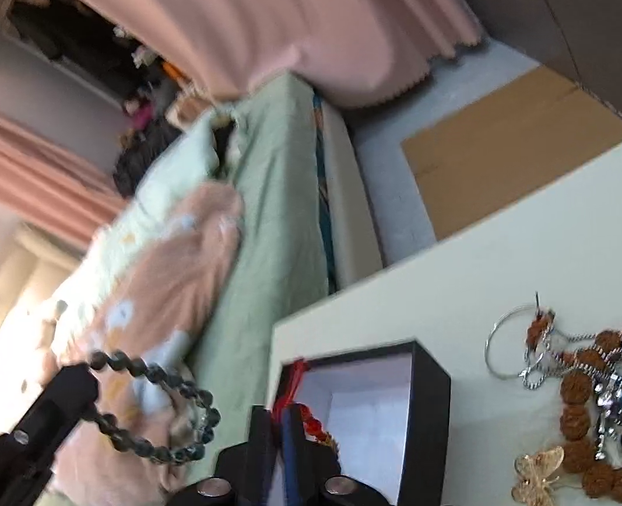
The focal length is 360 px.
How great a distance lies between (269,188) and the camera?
631mm

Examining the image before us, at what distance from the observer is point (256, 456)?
0.276 ft

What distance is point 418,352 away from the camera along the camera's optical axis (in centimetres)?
17.6

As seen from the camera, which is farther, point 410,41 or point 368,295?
point 410,41

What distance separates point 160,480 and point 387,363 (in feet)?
0.960

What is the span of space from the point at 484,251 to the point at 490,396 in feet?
0.358

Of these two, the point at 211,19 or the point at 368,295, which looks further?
the point at 211,19

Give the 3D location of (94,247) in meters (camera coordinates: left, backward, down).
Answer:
(0.881, -1.290, -0.056)

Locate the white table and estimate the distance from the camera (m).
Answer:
[558, 227], 0.212 m

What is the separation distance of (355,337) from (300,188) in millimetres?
423

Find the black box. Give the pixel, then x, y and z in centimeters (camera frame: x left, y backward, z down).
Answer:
(432, 390), at (-6.8, -17.7, 7.1)

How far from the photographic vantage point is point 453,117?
3.707 feet

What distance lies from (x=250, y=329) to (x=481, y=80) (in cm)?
128.1

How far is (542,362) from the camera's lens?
172 millimetres

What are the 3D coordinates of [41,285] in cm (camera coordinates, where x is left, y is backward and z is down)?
(170.3, -181.6, 12.7)

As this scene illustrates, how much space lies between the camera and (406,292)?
0.278m

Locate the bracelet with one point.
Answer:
(161, 411)

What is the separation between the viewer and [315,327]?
32.4cm

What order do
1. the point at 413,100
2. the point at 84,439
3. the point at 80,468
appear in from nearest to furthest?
the point at 80,468 → the point at 84,439 → the point at 413,100

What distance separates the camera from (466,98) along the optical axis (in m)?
1.141
